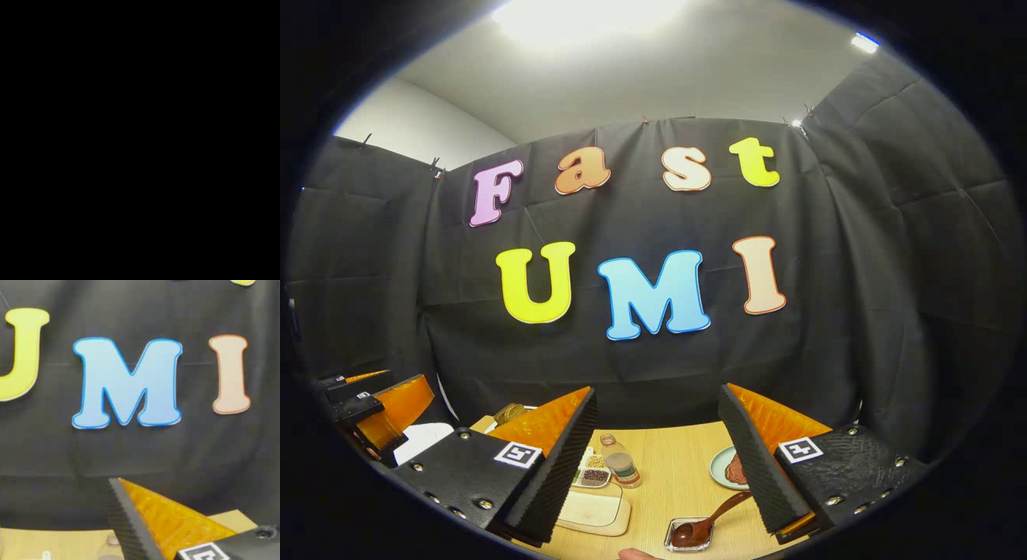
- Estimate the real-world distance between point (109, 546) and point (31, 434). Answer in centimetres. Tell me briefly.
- That's roughly 49.4 cm.
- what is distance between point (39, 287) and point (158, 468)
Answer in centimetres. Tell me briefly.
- Around 78.5 cm, point to point.
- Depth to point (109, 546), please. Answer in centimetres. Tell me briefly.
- Roughly 48.3 cm.
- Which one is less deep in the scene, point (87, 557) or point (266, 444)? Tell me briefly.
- Point (87, 557) is closest.
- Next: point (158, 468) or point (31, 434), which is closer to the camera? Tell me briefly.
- Closer: point (31, 434)
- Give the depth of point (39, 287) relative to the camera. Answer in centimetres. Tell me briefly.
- I'd say 73.3 cm.
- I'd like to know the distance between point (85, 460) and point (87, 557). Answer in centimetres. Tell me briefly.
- About 36.3 cm apart.
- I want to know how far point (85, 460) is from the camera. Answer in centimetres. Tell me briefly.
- About 88.4 cm.
